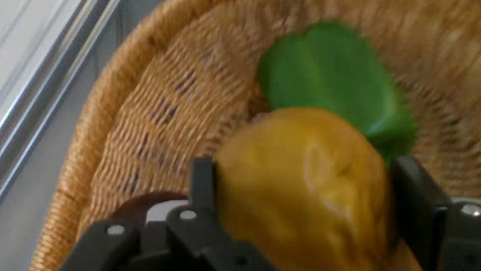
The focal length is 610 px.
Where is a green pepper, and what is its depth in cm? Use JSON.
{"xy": [335, 82], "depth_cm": 30.8}
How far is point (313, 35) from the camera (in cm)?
32.4
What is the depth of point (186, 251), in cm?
12.1
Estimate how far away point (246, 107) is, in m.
0.38
